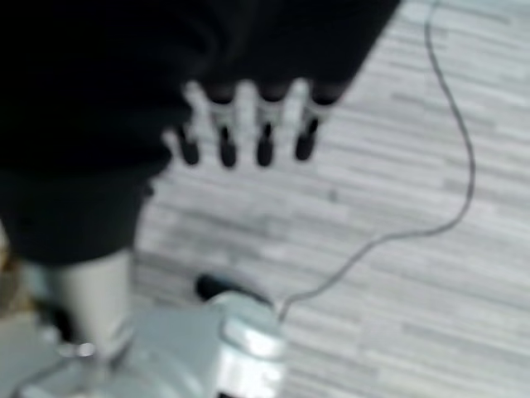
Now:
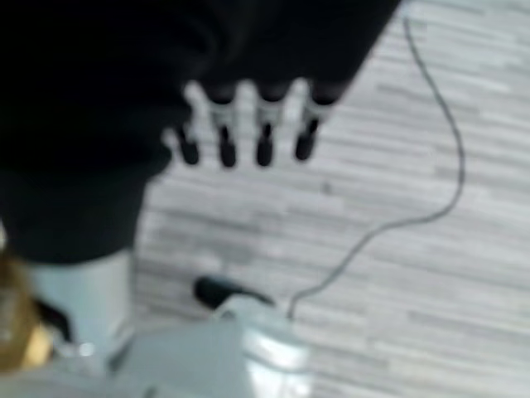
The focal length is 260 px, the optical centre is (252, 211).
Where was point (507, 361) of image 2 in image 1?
[499, 380]
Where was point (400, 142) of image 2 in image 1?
[410, 152]
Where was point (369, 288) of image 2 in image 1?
[366, 297]
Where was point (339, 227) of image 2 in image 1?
[341, 235]
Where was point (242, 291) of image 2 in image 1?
[240, 290]
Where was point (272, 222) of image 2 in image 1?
[275, 226]
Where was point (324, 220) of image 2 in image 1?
[326, 227]
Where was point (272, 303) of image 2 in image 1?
[269, 304]
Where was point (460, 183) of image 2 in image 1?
[469, 198]
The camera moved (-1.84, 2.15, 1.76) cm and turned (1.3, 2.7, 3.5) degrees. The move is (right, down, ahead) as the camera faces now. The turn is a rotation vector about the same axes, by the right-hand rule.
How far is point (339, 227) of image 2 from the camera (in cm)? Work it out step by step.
Match in image 1: (341, 235)
Lens distortion: small
Corrected for the turn = (341, 235) rotated by (-1.3, -2.7, -3.5) degrees = (329, 236)
Disparity in x = 329 - 339 = -10 px
Pixels from centre = 329 - 252 = 77 px
Depth = (focal length * move right - pixels from centre * move ahead) / disparity = (260 * (-1.84) - 77 * 1.76) / (-10) = (-478.4 - 135.52) / (-10) = -613.92 / (-10) = 61.4 cm
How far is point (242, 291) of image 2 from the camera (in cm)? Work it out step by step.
Match in image 1: (240, 290)
Lens distortion: small
Corrected for the turn = (240, 290) rotated by (-1.3, -2.7, -3.5) degrees = (233, 298)
Disparity in x = 233 - 242 = -9 px, too small to triangulate
Depth ~ 57.1 cm
